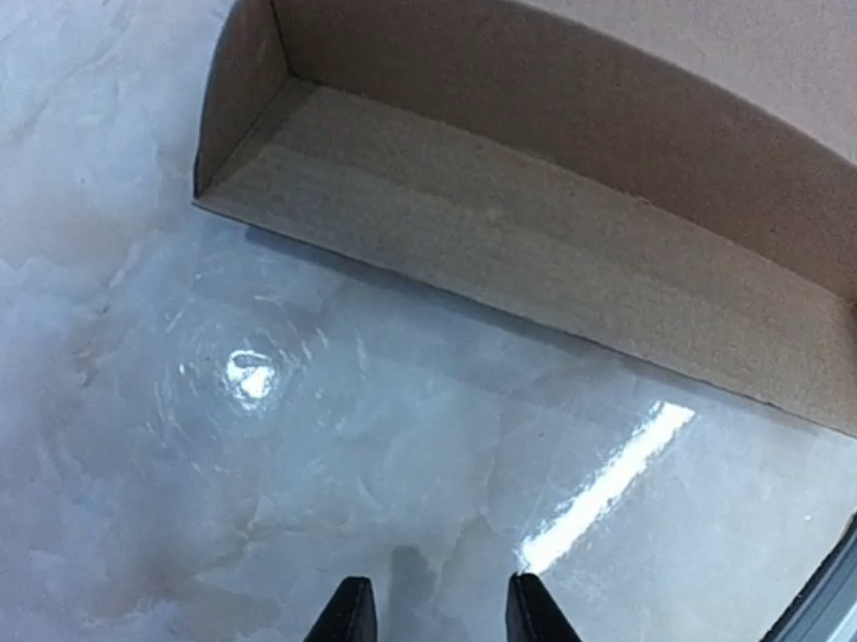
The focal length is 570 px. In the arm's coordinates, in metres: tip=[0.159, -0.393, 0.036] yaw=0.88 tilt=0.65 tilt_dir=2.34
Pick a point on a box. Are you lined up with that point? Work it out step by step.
Box: pixel (661, 145)
Going straight down, the gripper lands at: (429, 562)
Error right in the image ≈ 0.049 m
Error up in the image ≈ 0.086 m
Image right, in the arm's axes = (cos(yaw), sin(yaw)) = (cos(0.88), sin(0.88)) = (0.637, 0.771)
Image up, in the arm's axes = (-sin(yaw), cos(yaw)) = (-0.771, 0.637)
Move = error right · image right + error up · image up = 0.049 · (0.637, 0.771) + 0.086 · (-0.771, 0.637) = (-0.035, 0.093) m
Target = tip + move = (0.159, -0.393) + (-0.035, 0.093) = (0.124, -0.300) m
Distance to move = √((-0.035)² + 0.093²) = 0.099 m
Lined up (within 0.02 m)? 0.099 ≥ 0.02, so no
